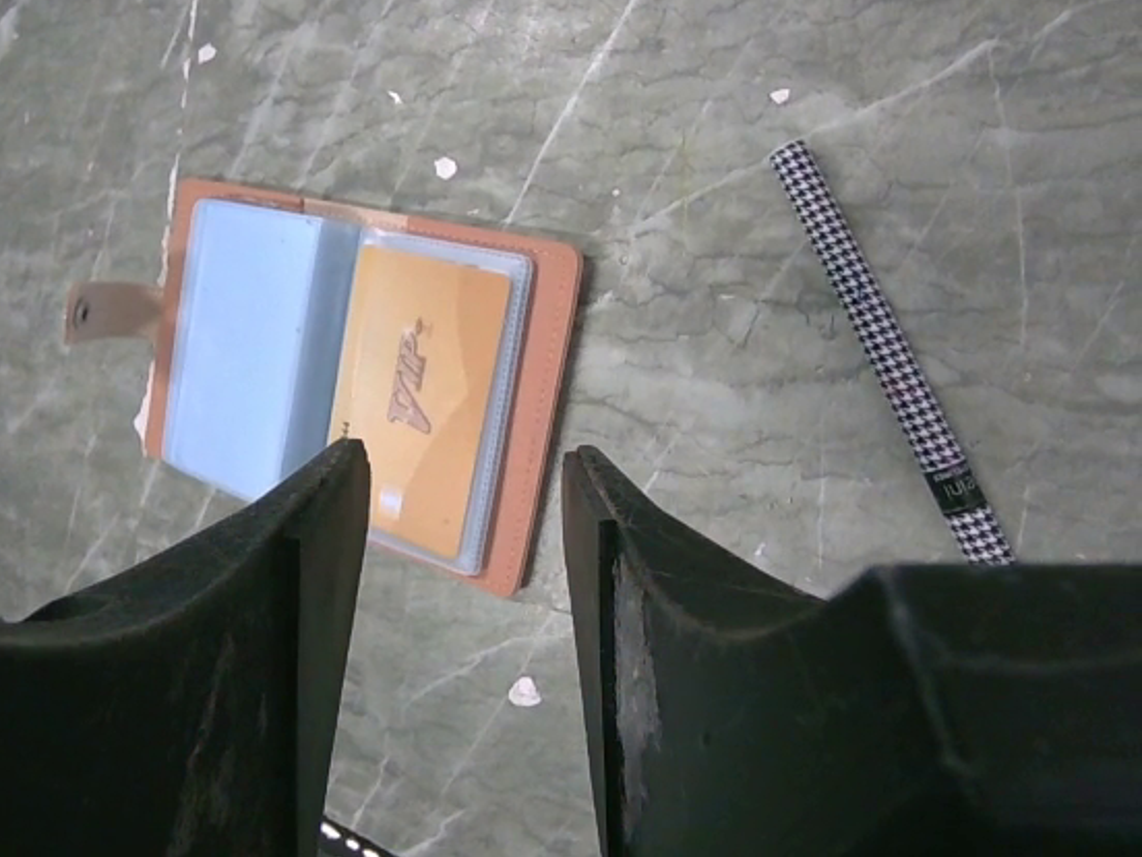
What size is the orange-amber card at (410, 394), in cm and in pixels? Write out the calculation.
Physical size ≈ 8.5 cm
Edges: (384, 531), (437, 259)
Size in the image = sqrt((437 - 384)^2 + (531 - 259)^2) = 277 px
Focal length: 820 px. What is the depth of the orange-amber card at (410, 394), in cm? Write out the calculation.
Distance = focal length * physical size / size in the image = 820 * 8.5 / 277 = 25.2 cm
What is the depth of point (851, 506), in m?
0.199
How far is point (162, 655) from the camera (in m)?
0.065
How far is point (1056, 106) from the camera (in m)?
0.177
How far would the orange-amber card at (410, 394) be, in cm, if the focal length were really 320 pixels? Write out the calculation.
Distance = focal length * physical size / size in the image = 320 * 8.5 / 277 = 9.8 cm
